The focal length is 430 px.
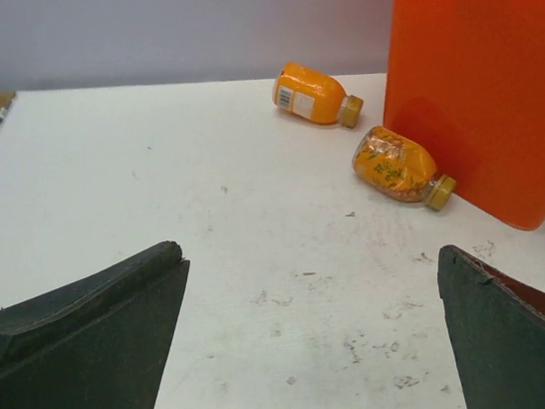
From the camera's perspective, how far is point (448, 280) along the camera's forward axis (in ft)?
0.429

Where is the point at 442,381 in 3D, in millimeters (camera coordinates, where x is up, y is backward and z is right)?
(-157, -366, 151)

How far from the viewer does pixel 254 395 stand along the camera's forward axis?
375 millimetres

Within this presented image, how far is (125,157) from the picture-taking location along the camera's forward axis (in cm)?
57.9

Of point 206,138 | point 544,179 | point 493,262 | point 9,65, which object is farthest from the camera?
point 9,65

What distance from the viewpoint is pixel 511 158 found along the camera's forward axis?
41.3 cm

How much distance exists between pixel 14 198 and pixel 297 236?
34.0 cm

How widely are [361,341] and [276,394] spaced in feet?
0.294

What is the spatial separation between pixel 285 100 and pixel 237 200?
16.0cm

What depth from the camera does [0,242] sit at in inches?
19.74

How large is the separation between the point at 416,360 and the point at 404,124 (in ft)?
0.894

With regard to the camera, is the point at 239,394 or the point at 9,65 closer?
the point at 239,394

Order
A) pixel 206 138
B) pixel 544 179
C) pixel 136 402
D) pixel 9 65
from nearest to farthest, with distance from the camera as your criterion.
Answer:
1. pixel 136 402
2. pixel 544 179
3. pixel 206 138
4. pixel 9 65

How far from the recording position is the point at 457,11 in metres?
0.367

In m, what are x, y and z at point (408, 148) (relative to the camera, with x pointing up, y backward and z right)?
(0.064, -0.476, 0.155)

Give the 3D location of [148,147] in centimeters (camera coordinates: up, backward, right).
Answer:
(7.5, -58.7, -16.0)

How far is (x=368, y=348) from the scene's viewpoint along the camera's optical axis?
39.2cm

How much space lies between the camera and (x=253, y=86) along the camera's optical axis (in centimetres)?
66.4

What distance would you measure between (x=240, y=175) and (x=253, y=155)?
0.038 meters

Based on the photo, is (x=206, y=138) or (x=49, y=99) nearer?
(x=206, y=138)

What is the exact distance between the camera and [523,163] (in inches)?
15.97

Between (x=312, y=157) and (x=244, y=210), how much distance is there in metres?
0.119

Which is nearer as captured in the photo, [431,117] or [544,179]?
[544,179]
